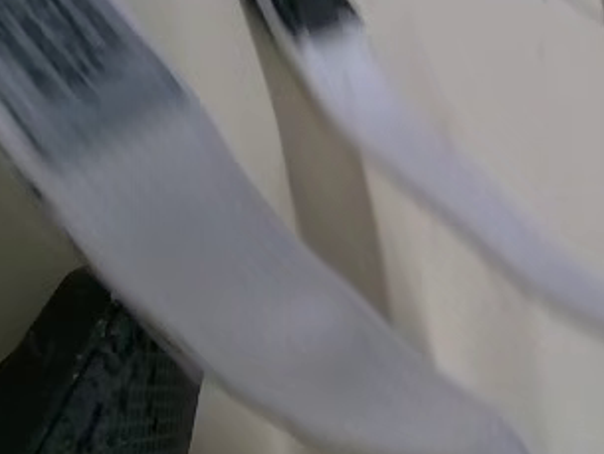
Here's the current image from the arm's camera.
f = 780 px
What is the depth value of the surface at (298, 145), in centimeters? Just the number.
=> 11.6
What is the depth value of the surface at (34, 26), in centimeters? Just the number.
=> 7.3
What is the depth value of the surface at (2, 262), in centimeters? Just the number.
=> 7.8
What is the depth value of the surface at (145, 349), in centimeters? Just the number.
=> 7.4
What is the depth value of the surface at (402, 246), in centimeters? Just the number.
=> 13.0
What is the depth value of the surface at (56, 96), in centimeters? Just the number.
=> 7.3
